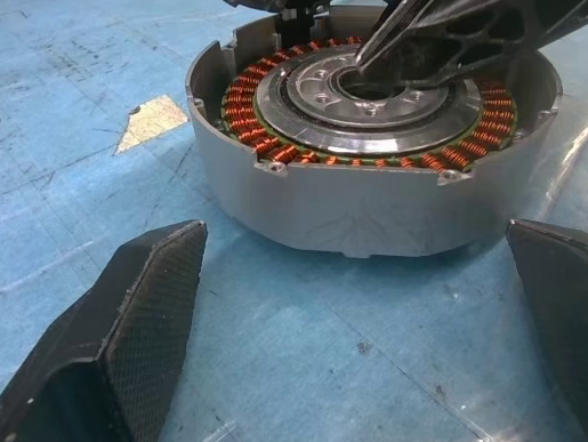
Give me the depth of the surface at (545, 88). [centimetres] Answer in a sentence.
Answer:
I'd estimate 10.8 centimeters.
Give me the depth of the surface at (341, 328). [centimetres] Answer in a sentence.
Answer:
I'd estimate 10.1 centimeters.
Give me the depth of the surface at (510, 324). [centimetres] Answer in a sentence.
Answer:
I'd estimate 9.9 centimeters.
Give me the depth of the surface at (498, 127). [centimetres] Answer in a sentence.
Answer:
I'd estimate 10.4 centimeters.
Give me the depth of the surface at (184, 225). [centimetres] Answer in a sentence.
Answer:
I'd estimate 9.7 centimeters.
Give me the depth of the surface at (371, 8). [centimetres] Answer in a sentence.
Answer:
I'd estimate 13.9 centimeters.
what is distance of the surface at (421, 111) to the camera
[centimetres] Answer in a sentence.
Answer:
Its depth is about 10.7 centimeters.
